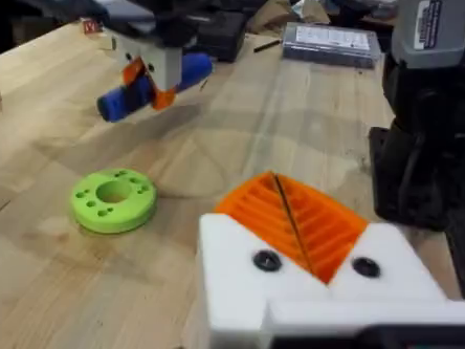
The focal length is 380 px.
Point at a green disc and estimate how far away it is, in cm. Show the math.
Location: (113, 198)
Edge pixels: (73, 211), (155, 190)
Size in pixels = sqrt((155 - 73)^2 + (211 - 190)^2) = 85 px
Actual size: about 8.6 cm
Distance = focal length * actual size / size in pixels = 380 * 8.6 / 85 = 38.4 cm
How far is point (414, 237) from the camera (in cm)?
39.6
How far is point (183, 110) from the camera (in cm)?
60.0
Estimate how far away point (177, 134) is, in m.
0.540
